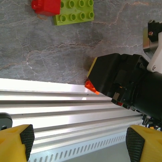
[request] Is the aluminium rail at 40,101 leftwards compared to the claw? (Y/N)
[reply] Y.
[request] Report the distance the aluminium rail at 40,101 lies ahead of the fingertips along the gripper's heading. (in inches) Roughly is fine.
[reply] Roughly 4 in.
